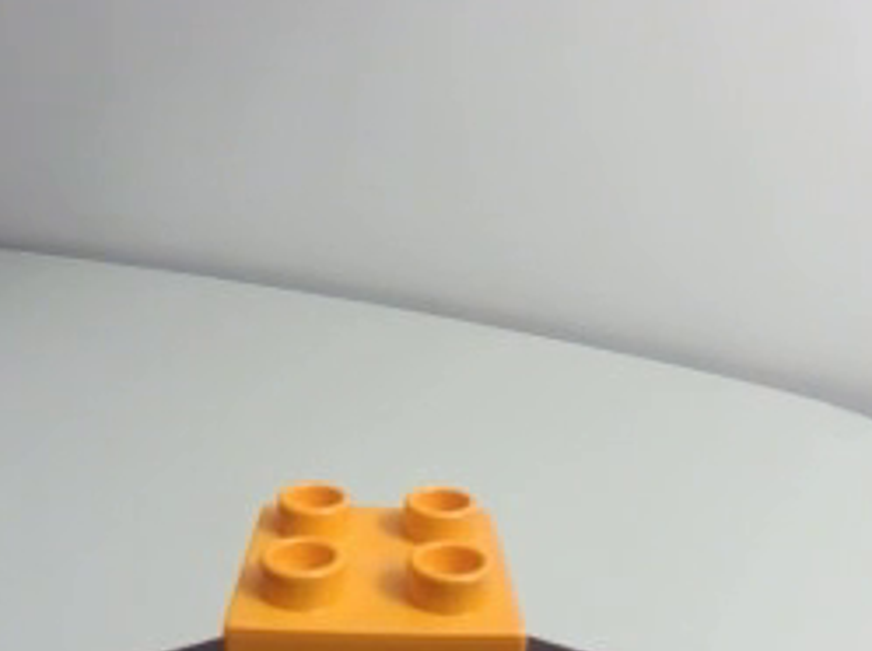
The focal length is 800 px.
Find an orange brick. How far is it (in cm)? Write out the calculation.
Location: (369, 614)
Opposite edges: (225, 624), (520, 624)
Size in the image = 520 - 225 = 295 px
True size ~ 3.2 cm
Distance = focal length * true size / size in the image = 800 * 3.2 / 295 = 8.7 cm
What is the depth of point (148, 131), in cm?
70.0
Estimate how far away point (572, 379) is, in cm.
63.4
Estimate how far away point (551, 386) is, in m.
0.625
